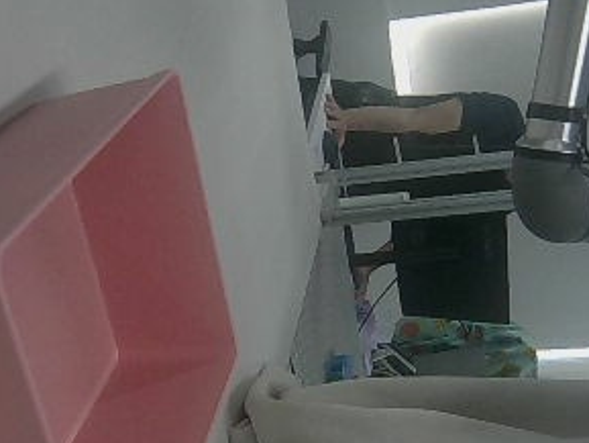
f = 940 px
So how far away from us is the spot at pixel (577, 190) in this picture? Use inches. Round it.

Approximately 52 inches.

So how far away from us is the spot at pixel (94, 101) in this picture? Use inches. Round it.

Approximately 25 inches.

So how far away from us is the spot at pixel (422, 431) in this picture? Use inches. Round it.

Approximately 41 inches.

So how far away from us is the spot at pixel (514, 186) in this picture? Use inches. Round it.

Approximately 54 inches.

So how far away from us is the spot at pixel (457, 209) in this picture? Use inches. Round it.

Approximately 73 inches.

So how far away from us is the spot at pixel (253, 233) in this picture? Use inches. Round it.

Approximately 52 inches.

